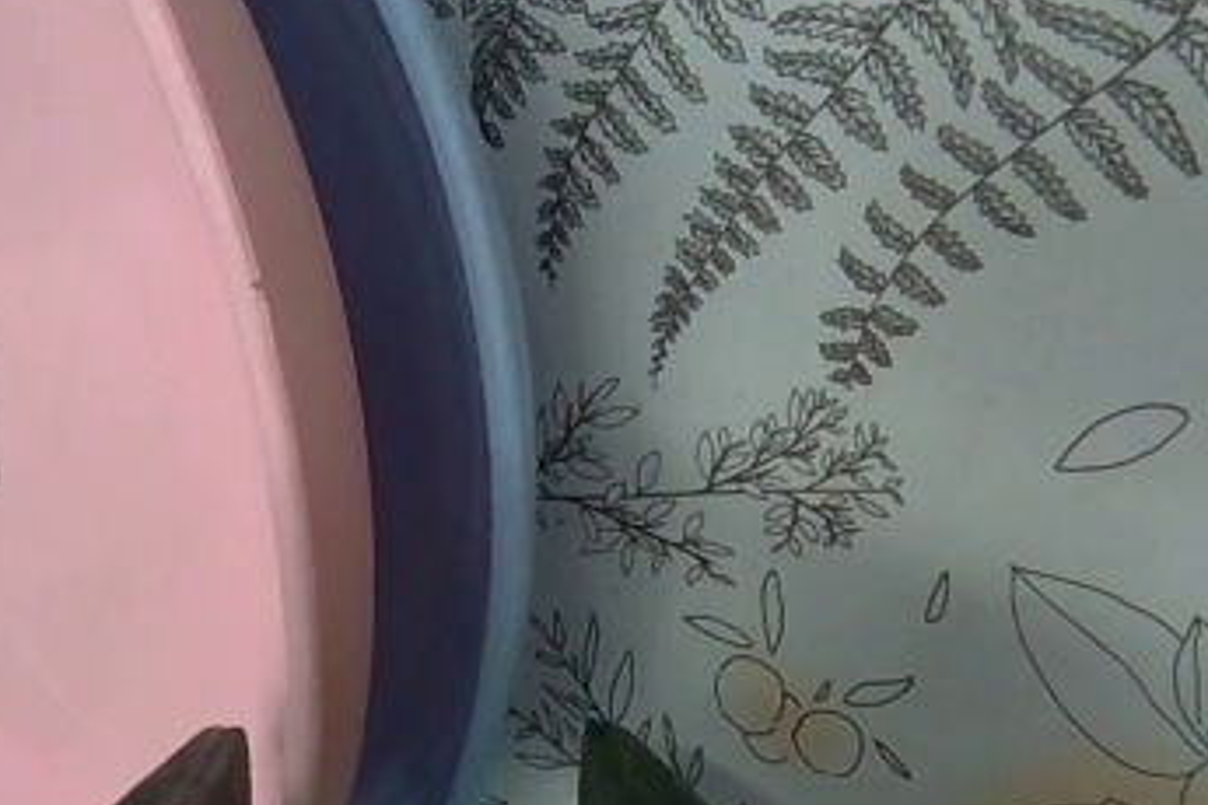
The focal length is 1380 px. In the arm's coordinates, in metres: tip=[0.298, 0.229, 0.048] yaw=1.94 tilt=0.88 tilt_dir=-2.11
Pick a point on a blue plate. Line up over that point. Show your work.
Blue plate: pixel (372, 96)
Going straight down, the gripper lands at: (469, 733)
Offset right in the image ≈ -0.007 m
Offset up in the image ≈ 0.069 m
Image right, in the arm's axes = (cos(yaw), sin(yaw)) = (cos(1.94), sin(1.94)) = (-0.361, 0.933)
Image up, in the arm's axes = (-sin(yaw), cos(yaw)) = (-0.933, -0.361)
Move = offset right × image right + offset up × image up = -0.007 × (-0.361, 0.933) + 0.069 × (-0.933, -0.361) = (-0.062, -0.031) m
Target = tip + move = (0.298, 0.229) + (-0.062, -0.031) = (0.236, 0.198) m
Distance to move = √((-0.062)² + (-0.031)²) = 0.069 m
Lined up already (within 0.02 m)? 0.069 ≥ 0.02, so no
